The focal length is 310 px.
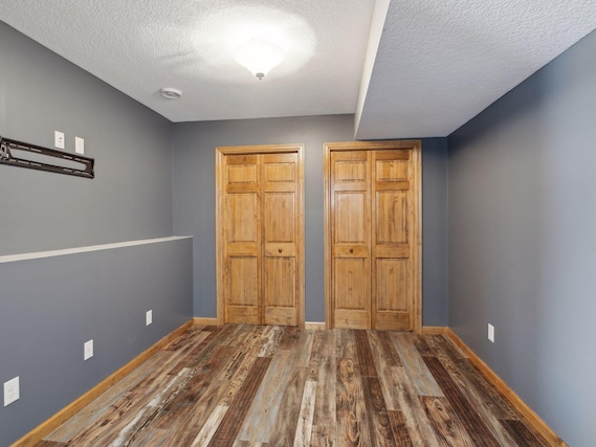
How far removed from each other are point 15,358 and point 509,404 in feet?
9.73

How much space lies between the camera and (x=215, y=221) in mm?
3646

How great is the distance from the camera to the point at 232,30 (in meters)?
1.90

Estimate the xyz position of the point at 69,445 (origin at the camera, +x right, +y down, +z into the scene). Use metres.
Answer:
(-1.27, 1.23, 1.73)

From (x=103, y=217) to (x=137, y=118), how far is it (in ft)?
3.50

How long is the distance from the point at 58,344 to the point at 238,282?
192 centimetres

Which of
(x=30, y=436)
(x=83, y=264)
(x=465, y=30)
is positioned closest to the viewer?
(x=465, y=30)

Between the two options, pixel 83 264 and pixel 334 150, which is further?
pixel 334 150

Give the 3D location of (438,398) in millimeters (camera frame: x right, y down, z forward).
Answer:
(961, 1198, 2157)

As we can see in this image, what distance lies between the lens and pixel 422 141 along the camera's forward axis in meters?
3.41

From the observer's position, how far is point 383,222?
11.4 feet

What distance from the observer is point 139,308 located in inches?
107

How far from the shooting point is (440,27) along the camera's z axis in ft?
4.48

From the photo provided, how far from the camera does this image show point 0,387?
5.17 feet

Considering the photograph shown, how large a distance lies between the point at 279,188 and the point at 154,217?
1.37 meters

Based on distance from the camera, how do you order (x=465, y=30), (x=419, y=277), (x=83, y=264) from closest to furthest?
(x=465, y=30) → (x=83, y=264) → (x=419, y=277)

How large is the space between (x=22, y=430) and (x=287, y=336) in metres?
2.12

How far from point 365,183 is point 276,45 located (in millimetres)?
1839

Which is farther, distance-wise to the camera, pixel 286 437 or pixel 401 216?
pixel 401 216

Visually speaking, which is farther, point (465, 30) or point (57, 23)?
point (57, 23)

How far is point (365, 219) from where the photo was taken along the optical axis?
348 cm

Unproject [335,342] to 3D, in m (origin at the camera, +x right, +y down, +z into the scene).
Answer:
(0.38, 1.19, 3.13)

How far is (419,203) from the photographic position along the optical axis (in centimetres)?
339
